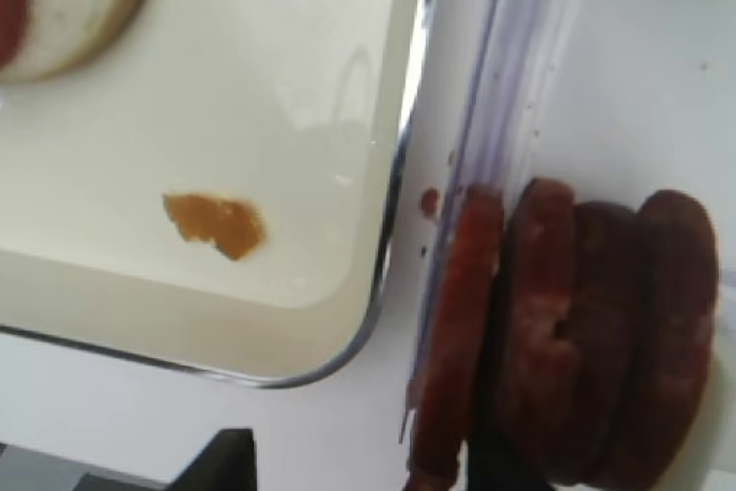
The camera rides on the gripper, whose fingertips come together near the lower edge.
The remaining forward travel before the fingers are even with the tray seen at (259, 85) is 7.4 cm.
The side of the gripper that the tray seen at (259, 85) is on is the left.
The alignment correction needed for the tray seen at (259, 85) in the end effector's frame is 2.4 cm left and 5.8 cm up.
